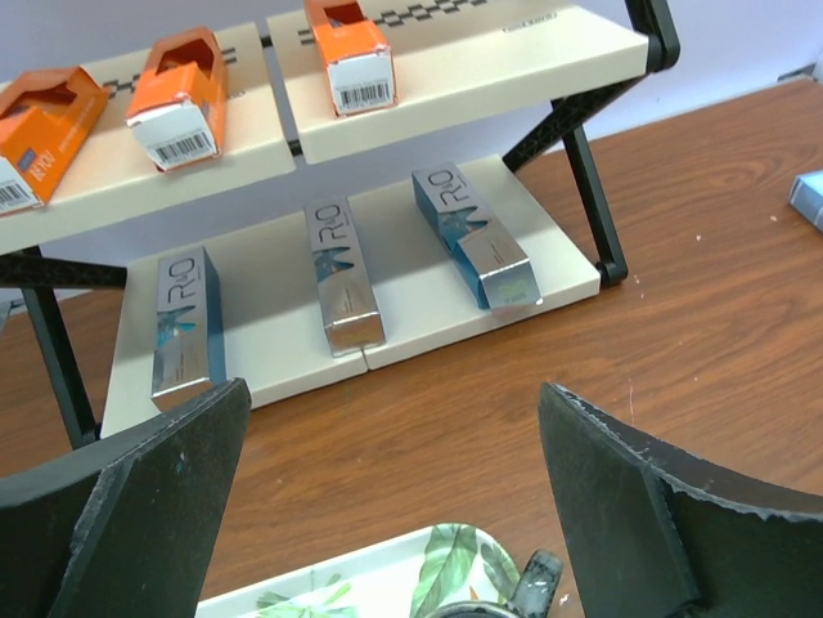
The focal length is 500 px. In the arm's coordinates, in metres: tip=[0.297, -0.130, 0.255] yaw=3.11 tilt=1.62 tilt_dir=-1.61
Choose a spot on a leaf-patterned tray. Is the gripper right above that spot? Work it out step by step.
Leaf-patterned tray: pixel (439, 565)
Spot straight below the gripper: (459, 613)
Error right in the picture: about -0.011 m
Error up in the picture: about 0.027 m
Picture right, in the arm's axes = (cos(yaw), sin(yaw)) = (cos(3.11), sin(3.11)) = (-1.000, 0.032)
Picture up, in the arm's axes = (-sin(yaw), cos(yaw)) = (-0.032, -1.000)
Move = error right * picture right + error up * picture up = -0.011 * (-1.000, 0.032) + 0.027 * (-0.032, -1.000) = (0.010, -0.027) m
Goal = tip + move = (0.297, -0.130) + (0.010, -0.027) = (0.307, -0.157) m
Distance to move = sqrt(0.010^2 + (-0.027)^2) = 0.029 m
Lined up (within 0.02 m)? 0.029 >= 0.02, so no
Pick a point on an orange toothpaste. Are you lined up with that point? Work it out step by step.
Orange toothpaste: pixel (355, 52)
Spot straight below the gripper: (459, 613)
Error right in the picture: about -0.022 m
Error up in the picture: about 0.206 m
Picture right, in the arm's axes = (cos(yaw), sin(yaw)) = (cos(3.11), sin(3.11)) = (-1.000, 0.032)
Picture up, in the arm's axes = (-sin(yaw), cos(yaw)) = (-0.032, -1.000)
Move = error right * picture right + error up * picture up = -0.022 * (-1.000, 0.032) + 0.206 * (-0.032, -1.000) = (0.015, -0.207) m
Goal = tip + move = (0.297, -0.130) + (0.015, -0.207) = (0.312, -0.337) m
Distance to move = sqrt(0.015^2 + (-0.207)^2) = 0.208 m
Lined up (within 0.02 m)? 0.208 >= 0.02, so no
